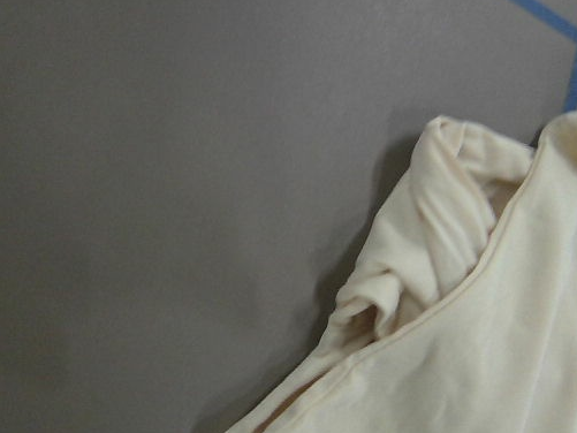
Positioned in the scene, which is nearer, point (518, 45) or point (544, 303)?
point (544, 303)

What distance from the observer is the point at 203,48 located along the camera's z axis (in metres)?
0.23

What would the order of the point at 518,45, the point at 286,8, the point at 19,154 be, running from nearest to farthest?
the point at 19,154, the point at 286,8, the point at 518,45

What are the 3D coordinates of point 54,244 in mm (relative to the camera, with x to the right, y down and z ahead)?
(-90, 11, 203)

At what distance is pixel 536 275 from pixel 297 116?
5.23 inches

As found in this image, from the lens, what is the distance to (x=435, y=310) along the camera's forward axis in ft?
0.73

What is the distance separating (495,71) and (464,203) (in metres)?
0.09

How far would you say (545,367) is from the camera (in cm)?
26.0

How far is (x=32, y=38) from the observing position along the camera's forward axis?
204mm

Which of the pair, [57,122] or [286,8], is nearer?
[57,122]

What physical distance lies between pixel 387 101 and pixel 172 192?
11.4 cm

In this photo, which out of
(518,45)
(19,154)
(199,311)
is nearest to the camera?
(19,154)

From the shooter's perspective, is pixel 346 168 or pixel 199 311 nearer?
pixel 199 311

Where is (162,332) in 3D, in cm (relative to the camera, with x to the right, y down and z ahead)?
(-5.1, 4.7, 21.5)

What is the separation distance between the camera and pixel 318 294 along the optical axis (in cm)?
23.9

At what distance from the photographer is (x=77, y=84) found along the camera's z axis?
0.685ft

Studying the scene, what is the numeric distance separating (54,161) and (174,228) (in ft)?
0.17

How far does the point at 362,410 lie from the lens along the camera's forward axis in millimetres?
229

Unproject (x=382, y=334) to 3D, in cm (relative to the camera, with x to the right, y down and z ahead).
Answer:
(4.0, 5.0, 22.9)

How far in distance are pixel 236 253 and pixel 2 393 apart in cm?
10.2

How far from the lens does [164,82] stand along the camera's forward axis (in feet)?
0.73

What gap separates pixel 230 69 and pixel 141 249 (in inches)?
3.40

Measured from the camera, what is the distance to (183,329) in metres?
0.22
